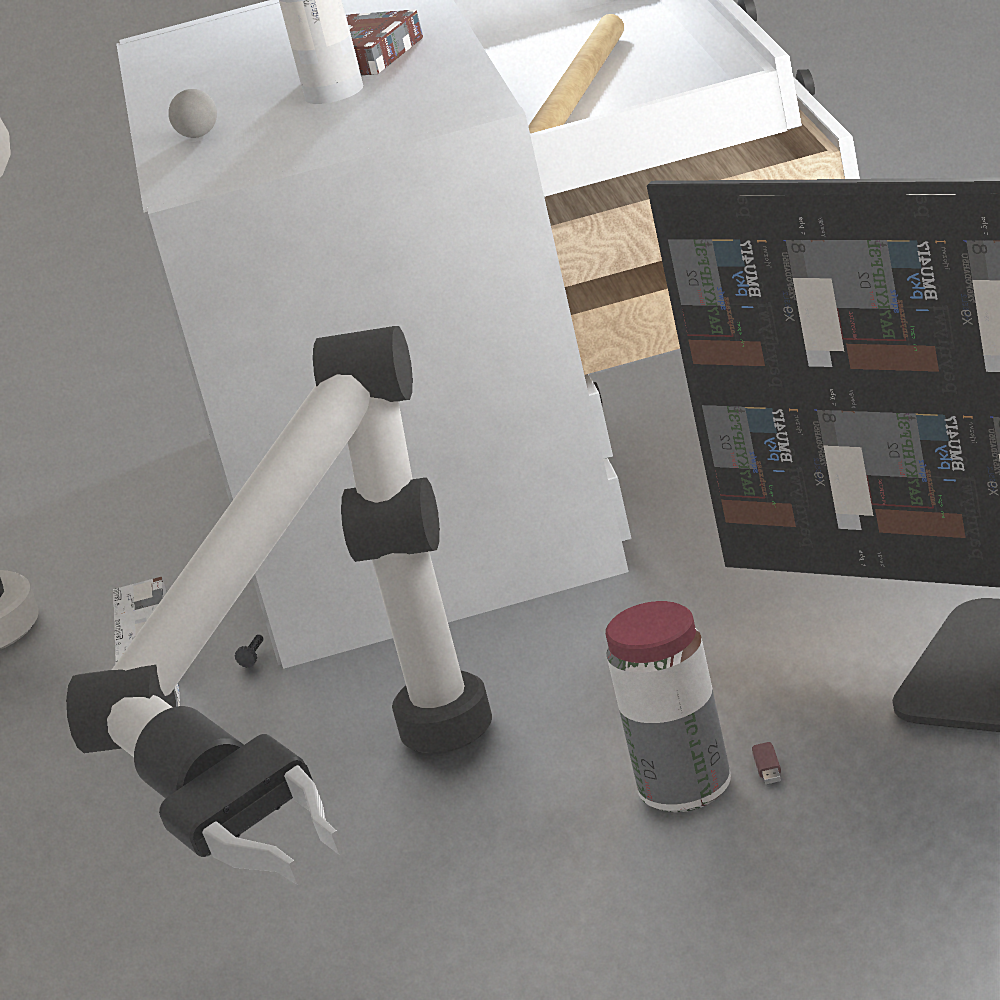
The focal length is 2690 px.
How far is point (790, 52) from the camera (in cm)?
344.9
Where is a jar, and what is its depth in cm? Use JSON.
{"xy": [667, 706], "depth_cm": 193.0}
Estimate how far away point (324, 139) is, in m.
2.19
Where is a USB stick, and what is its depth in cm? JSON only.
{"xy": [767, 762], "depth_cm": 199.6}
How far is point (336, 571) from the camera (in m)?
2.27
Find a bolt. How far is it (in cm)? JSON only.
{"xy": [248, 652], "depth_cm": 230.8}
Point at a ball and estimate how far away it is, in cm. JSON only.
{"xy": [192, 113], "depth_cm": 223.7}
